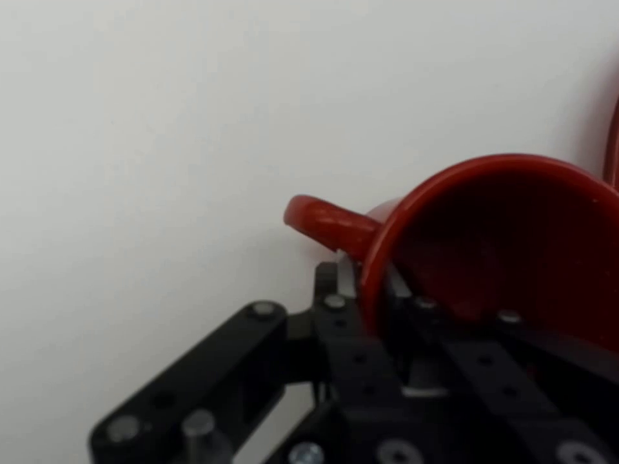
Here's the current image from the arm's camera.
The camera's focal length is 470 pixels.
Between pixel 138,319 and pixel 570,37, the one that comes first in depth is pixel 138,319.
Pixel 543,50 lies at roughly 24.4 centimeters from the camera.
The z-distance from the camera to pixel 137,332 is 20.9 centimeters.
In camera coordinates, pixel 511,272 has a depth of 21.9 centimeters.
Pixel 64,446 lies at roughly 20.1 centimeters from the camera.
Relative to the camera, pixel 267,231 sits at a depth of 22.0 centimeters.
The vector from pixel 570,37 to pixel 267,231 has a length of 17.8 centimeters.
